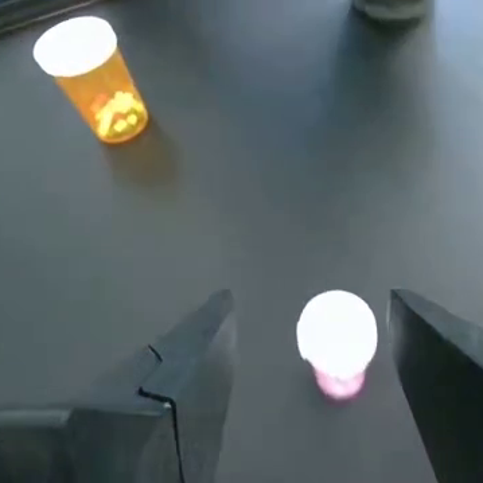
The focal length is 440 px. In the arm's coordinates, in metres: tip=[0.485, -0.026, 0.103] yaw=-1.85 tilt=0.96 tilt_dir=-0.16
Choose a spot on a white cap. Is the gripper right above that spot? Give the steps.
White cap: at (334, 339)
Going straight down, the gripper lands at: (334, 365)
Error right in the image ~ 0.000 m
Error up in the image ~ 0.008 m
Image right, in the arm's axes = (cos(yaw), sin(yaw)) = (cos(-1.85), sin(-1.85)) = (-0.276, -0.961)
Image up, in the arm's axes = (-sin(yaw), cos(yaw)) = (0.961, -0.276)
Move = error right * image right + error up * image up = 0.000 * (-0.276, -0.961) + 0.008 * (0.961, -0.276) = (0.008, -0.002) m
New position = tip + move = (0.485, -0.026) + (0.008, -0.002) = (0.493, -0.028) m
Length of the move = sqrt(0.008**2 + (-0.002)**2) = 0.008 m
Lined up (within 0.02 m)? 0.008 < 0.02, so yes
